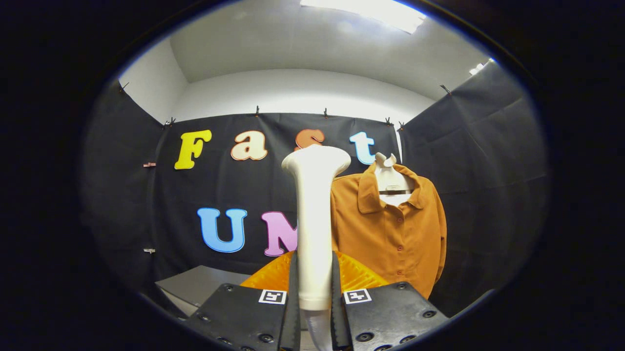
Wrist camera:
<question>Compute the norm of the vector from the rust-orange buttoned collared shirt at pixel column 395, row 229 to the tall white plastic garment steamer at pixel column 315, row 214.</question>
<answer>About 34.2 cm</answer>
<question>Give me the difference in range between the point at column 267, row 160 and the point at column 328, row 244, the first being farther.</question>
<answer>About 81.0 cm</answer>
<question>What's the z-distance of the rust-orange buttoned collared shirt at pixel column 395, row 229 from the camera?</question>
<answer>About 37.4 cm</answer>
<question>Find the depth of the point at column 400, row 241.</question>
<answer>About 36.3 cm</answer>
